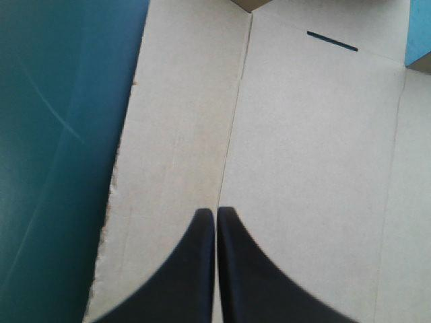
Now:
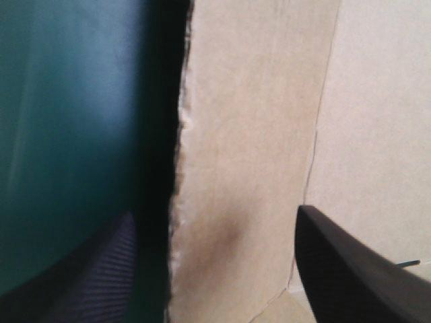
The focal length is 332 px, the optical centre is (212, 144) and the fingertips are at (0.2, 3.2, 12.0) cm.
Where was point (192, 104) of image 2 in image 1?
[116, 183]
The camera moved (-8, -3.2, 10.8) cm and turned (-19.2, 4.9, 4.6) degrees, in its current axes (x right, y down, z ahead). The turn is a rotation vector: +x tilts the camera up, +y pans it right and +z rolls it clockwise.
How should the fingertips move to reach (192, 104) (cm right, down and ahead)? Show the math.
Same point in image 1: (116, 183)
Lens distortion: small
Corrected for the turn = (116, 183) rotated by (19.2, -4.9, -4.6) degrees = (82, 79)
Disparity in x = 82 - 192 = -110 px
Pixels from centre = 82 - 212 = -130 px
Depth = (focal length * move right - pixels from centre * move ahead) / disparity = (332 * (-8) - (-130) * 10.8) / (-110) = (-2656 - (-1404)) / (-110) = -1252 / (-110) = 11.4 cm
Right of the camera = (x - centre x) * depth / focal length = (192 - 212) * 11.4 / 332 = -0.7 cm
Down from the camera = (y - centre y) * depth / focal length = (104 - 144) * 11.4 / 332 = -1.4 cm
Offset = (right, down, depth) - fingertips = (-0.7, -1.4, 11.4) - (0.2, 3.2, 12.0) = (-0.9, -4.6, -0.6) cm
Would the fingertips close on that exact spot? no
